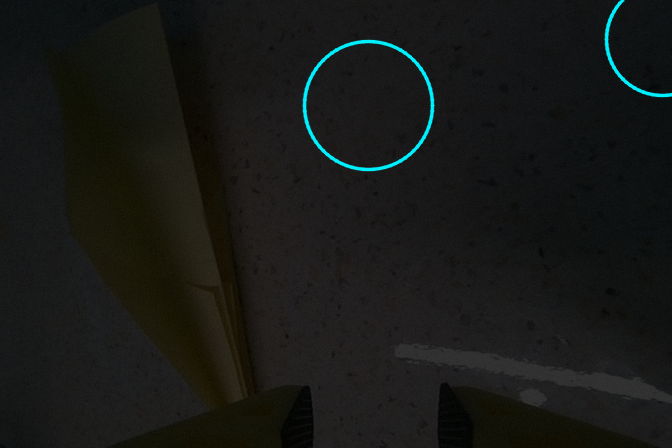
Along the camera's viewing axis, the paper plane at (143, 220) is 18.4 centimeters out.
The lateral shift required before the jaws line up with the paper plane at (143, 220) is 9.2 centimeters to the left.
